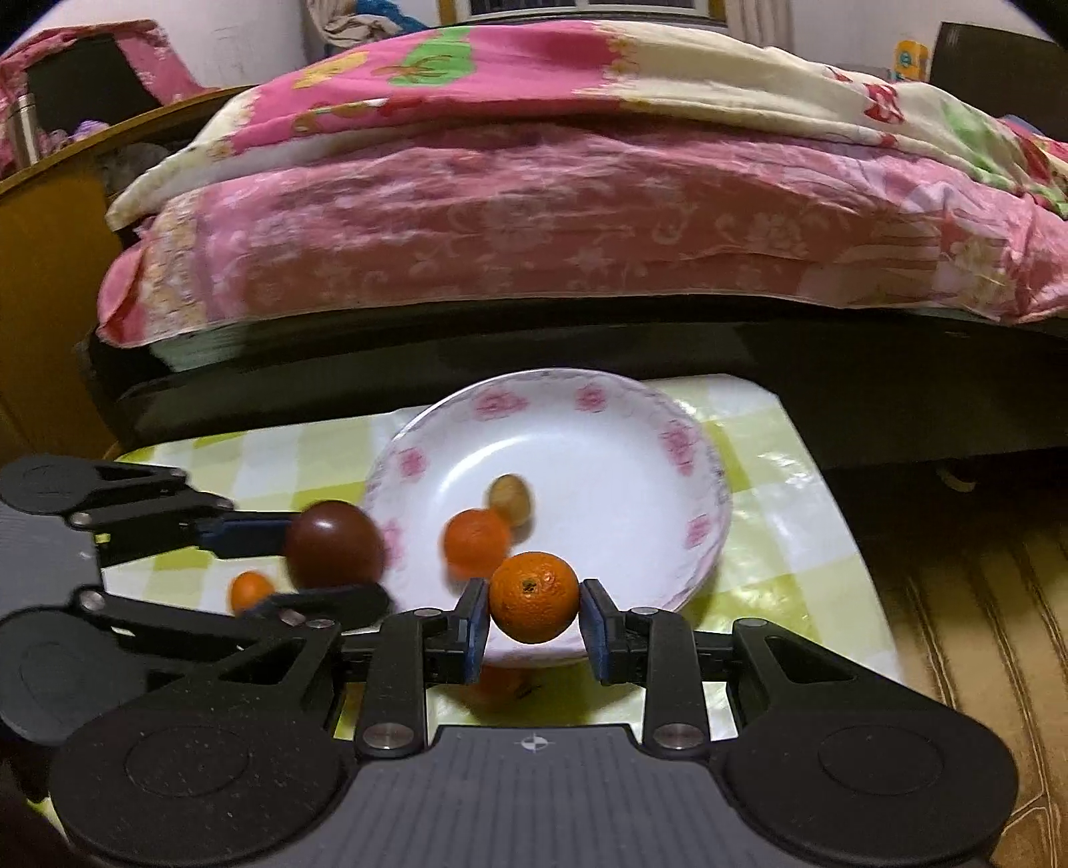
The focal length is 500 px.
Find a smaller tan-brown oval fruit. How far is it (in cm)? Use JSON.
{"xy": [509, 500], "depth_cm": 24.2}
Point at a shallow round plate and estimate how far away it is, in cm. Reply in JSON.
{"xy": [675, 441], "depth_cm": 25.9}
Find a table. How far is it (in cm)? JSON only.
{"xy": [788, 535], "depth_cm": 23.4}
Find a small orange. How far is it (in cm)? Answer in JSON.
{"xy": [535, 596], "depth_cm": 14.2}
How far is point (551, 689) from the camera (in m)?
0.201
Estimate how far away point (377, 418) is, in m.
0.322
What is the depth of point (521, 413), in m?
0.299
